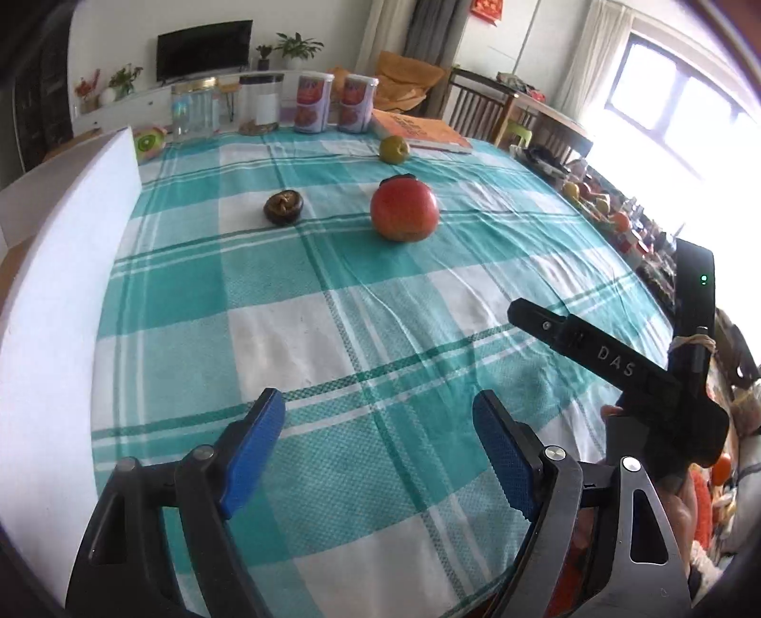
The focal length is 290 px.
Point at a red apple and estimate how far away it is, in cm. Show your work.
Location: (403, 207)
Edge pixels: (370, 208), (437, 208)
Span in pixels = 437 - 370 = 67 px
Physical span: about 6.3 cm
Depth = focal length * physical span / span in pixels = 290 * 6.3 / 67 = 27.3 cm
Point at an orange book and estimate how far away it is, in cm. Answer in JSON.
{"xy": [421, 131], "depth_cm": 51.2}
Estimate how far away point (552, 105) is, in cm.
218.2
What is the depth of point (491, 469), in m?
0.167
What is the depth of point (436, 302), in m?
0.250
